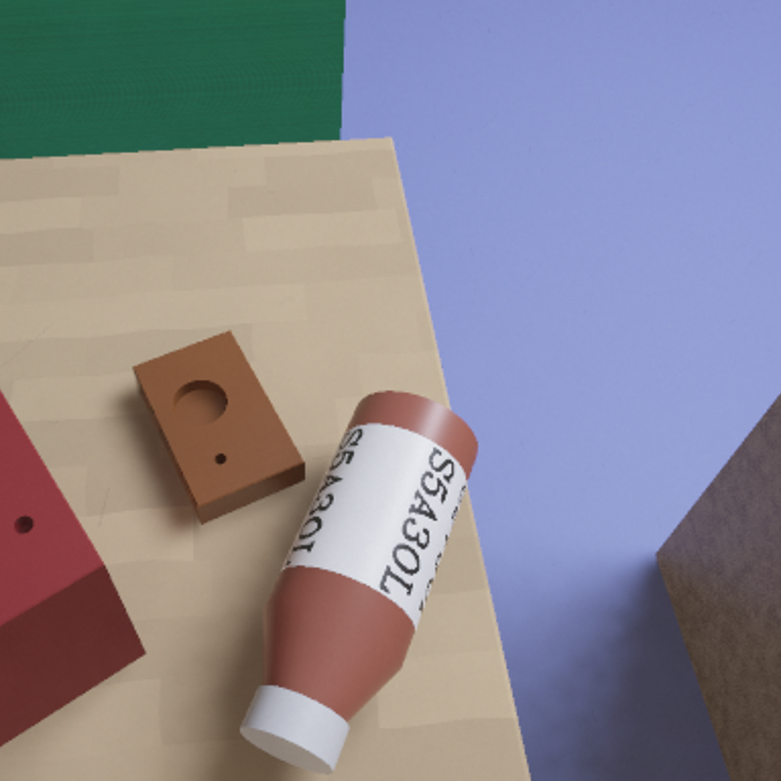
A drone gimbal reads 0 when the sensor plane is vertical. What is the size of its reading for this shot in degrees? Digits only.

55

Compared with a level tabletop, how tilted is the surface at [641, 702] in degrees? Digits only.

0

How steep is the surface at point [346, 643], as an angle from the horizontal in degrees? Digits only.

30

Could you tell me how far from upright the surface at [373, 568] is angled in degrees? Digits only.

75

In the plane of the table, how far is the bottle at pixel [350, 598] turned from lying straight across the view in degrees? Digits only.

70

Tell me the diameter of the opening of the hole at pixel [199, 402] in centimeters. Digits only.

2

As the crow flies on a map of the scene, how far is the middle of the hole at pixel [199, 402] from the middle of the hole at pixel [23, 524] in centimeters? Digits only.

9

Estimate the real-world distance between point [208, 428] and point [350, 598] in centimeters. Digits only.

10

